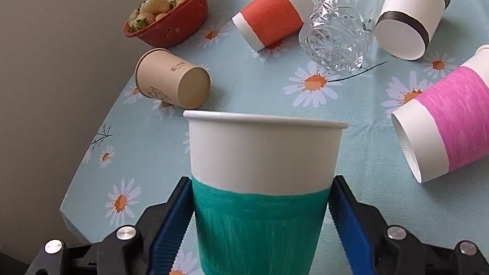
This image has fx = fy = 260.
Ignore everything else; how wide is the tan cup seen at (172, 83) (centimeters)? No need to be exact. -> About 6 cm.
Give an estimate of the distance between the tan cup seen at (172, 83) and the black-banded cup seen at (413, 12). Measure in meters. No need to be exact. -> Roughly 0.26 m in a straight line.
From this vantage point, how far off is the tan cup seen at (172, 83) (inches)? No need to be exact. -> Somewhere near 11 in.
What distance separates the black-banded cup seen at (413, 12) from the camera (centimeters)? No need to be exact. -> The black-banded cup seen at (413, 12) sits about 20 cm away.
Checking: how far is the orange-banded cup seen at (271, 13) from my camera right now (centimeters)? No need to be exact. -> The camera is 29 cm from the orange-banded cup seen at (271, 13).
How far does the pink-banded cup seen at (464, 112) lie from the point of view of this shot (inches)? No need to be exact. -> Looks like 5 in.
